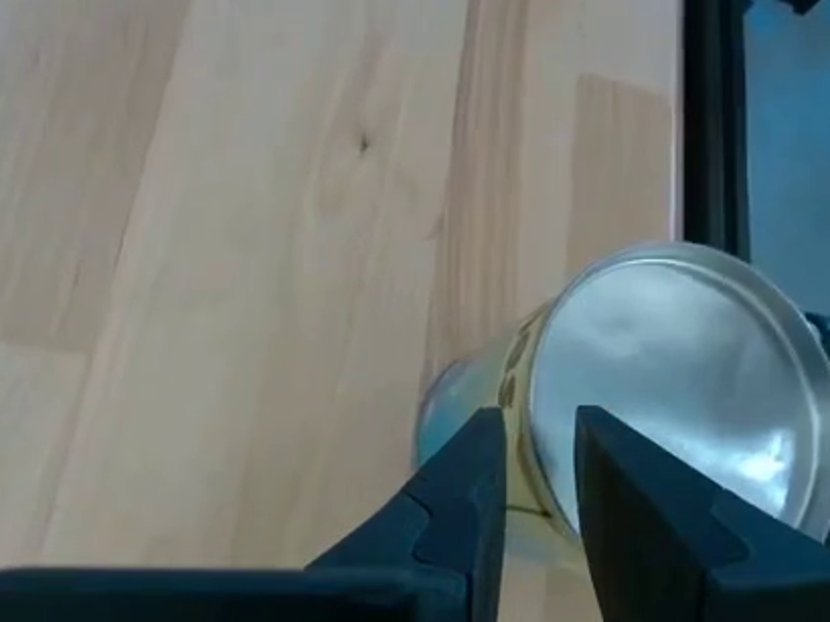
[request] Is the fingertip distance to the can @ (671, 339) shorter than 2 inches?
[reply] yes
